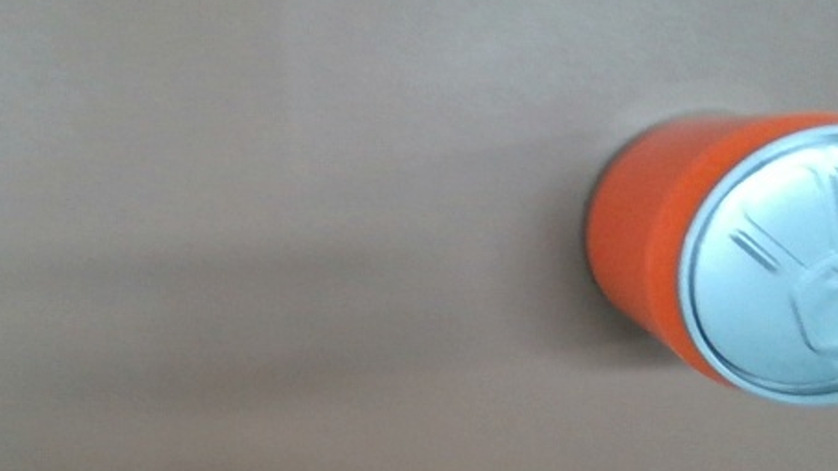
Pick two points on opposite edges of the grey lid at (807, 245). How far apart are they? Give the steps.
True size ≈ 16.3 cm
Endpoints: (807, 131), (807, 403)
Apparent size = 403 − 131 = 272 px
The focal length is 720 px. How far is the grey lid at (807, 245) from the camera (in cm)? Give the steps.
Distance = focal length × true size / apparent size = 720 × 16.3 / 272 = 43.1 cm
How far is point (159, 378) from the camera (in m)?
0.688
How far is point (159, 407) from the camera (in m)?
0.697
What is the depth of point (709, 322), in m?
0.425
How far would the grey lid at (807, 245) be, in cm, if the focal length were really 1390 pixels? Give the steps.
Distance = focal length × true size / apparent size = 1390 × 16.3 / 272 = 83.3 cm
